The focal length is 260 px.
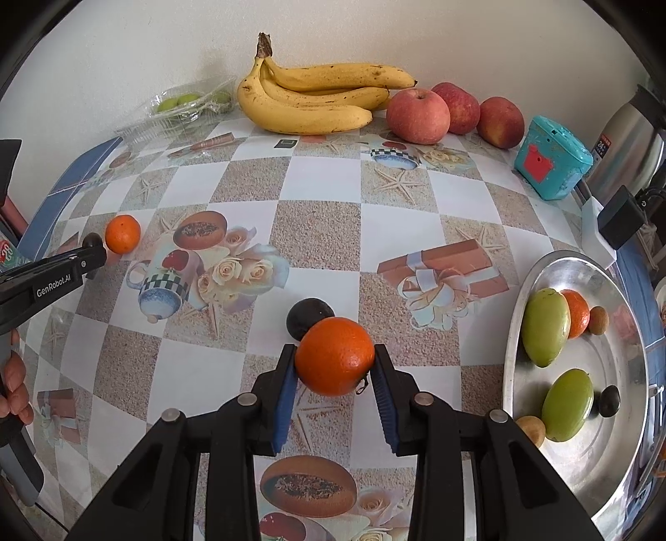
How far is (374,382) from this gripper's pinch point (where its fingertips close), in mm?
31

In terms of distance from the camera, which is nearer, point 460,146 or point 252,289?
point 252,289

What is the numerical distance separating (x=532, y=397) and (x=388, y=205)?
18.6cm

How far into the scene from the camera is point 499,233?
0.616ft

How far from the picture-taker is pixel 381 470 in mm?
113

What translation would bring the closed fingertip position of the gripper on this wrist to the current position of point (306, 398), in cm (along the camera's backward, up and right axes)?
(-0.5, -2.7, -1.5)

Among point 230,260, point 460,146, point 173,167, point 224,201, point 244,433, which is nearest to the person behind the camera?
point 244,433

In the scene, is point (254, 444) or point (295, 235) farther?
point (295, 235)

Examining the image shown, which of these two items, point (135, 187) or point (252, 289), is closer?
point (252, 289)

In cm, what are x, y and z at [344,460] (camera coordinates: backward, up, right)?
(-11.7, -9.6, 0.7)

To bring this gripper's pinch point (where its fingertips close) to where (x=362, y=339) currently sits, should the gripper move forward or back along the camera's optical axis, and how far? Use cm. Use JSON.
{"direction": "back", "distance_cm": 2.4}

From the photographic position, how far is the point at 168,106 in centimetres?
28.3

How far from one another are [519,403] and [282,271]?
0.188 m

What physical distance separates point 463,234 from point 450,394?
0.413 feet

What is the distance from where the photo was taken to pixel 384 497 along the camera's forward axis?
4.12 inches

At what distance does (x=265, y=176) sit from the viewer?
0.214 m

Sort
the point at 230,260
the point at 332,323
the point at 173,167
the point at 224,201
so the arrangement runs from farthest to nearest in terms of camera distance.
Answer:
the point at 173,167 > the point at 224,201 > the point at 230,260 > the point at 332,323

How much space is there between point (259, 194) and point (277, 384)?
6.65 inches

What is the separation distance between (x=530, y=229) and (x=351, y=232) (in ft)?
0.603

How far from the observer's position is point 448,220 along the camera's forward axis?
0.629 feet

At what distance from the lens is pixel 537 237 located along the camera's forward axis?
0.188 m

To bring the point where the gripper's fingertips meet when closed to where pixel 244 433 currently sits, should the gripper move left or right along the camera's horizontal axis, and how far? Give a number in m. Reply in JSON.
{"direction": "left", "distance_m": 0.026}

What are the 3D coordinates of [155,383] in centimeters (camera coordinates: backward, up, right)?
(-13.2, -6.6, -11.9)

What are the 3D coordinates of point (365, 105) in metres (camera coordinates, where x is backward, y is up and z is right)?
(-0.248, 0.216, 0.040)

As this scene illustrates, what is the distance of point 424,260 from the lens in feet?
0.569

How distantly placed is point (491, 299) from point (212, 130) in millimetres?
379

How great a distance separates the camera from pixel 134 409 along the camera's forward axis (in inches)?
4.79
